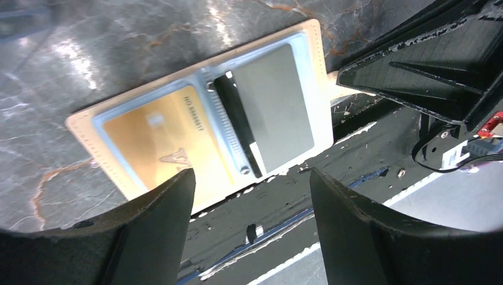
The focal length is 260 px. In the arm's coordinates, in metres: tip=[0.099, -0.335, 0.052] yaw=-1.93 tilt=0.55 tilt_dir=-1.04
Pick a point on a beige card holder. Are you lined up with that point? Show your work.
Beige card holder: at (165, 145)
Going straight down, the gripper lands at: (233, 147)
Gap right in the image ≈ -0.045 m
Gap up in the image ≈ 0.008 m
Image right, in the arm's axes = (cos(yaw), sin(yaw)) = (cos(-1.93), sin(-1.93)) = (-0.352, -0.936)
Image up, in the arm's axes = (-sin(yaw), cos(yaw)) = (0.936, -0.352)
Move = gap right * image right + gap up * image up = -0.045 * (-0.352, -0.936) + 0.008 * (0.936, -0.352) = (0.023, 0.039) m
Target = tip + move = (0.099, -0.335) + (0.023, 0.039) = (0.122, -0.296) m
Distance to move = sqrt(0.023^2 + 0.039^2) = 0.045 m
Lined up (within 0.02 m)? 0.045 >= 0.02, so no
